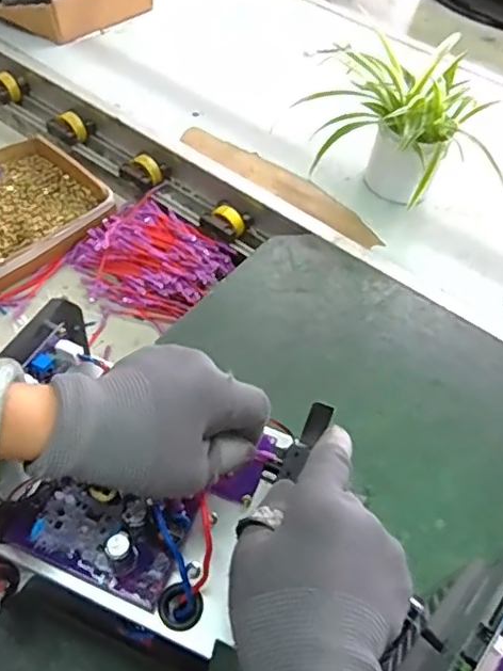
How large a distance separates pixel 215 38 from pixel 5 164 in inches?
18.96

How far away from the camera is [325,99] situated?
0.764 meters

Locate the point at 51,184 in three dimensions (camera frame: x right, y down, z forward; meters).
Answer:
(-0.284, -0.215, 0.850)

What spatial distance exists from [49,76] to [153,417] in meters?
0.796

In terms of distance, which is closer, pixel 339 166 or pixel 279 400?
pixel 279 400

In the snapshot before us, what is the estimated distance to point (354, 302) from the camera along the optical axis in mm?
686

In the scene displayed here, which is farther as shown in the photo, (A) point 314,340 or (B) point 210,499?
(A) point 314,340

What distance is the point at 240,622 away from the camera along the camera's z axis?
27.3cm

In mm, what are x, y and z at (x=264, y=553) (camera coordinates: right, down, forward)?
(6, 101, 287)

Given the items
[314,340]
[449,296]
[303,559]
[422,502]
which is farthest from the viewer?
[449,296]

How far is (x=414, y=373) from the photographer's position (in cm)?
63.2

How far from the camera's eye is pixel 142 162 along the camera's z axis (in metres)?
0.845

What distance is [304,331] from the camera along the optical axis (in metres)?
0.650

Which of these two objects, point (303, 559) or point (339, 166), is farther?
point (339, 166)

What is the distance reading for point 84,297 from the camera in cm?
76.4

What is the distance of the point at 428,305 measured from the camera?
0.697 m

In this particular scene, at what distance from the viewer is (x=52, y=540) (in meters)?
0.368

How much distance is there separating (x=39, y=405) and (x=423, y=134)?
0.591m

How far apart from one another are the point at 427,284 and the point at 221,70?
0.604 meters

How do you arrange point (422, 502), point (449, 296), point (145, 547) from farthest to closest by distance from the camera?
point (449, 296), point (422, 502), point (145, 547)

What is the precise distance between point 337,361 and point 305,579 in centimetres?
36.8

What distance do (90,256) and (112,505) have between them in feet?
1.571

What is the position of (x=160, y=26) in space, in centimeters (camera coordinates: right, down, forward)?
(-16.4, -55.6, 107.0)
